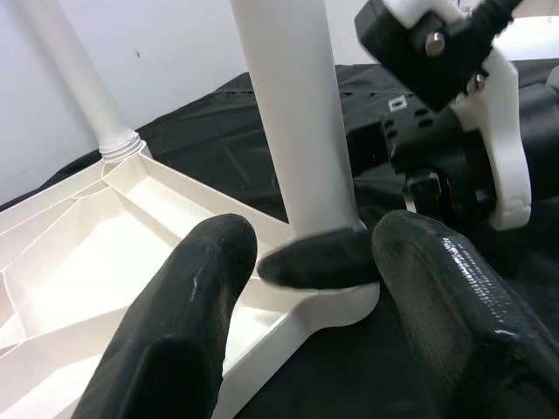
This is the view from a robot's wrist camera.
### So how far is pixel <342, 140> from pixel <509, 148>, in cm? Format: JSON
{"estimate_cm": 6.2}

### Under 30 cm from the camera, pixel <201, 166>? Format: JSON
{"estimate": false}

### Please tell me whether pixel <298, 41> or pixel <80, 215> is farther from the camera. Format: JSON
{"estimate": "pixel <80, 215>"}

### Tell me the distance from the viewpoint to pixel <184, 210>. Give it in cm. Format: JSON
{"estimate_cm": 31.3}

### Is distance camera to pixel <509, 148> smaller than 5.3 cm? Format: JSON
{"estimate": false}

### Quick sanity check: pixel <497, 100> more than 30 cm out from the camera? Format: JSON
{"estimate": false}

